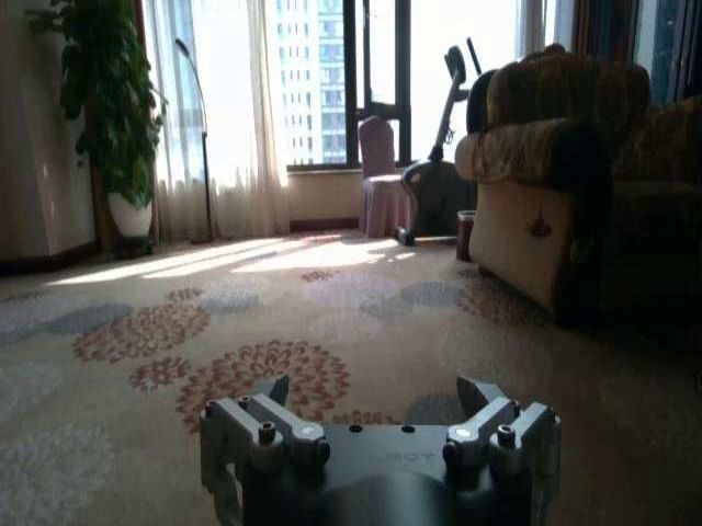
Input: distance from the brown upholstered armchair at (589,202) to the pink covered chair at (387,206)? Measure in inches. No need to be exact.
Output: 82
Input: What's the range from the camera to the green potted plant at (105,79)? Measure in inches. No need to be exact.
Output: 105
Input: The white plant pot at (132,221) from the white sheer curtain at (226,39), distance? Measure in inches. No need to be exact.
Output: 62
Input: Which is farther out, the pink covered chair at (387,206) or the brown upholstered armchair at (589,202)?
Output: pink covered chair
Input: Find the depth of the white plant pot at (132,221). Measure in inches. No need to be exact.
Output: 115
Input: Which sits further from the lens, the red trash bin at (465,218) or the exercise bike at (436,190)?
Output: exercise bike
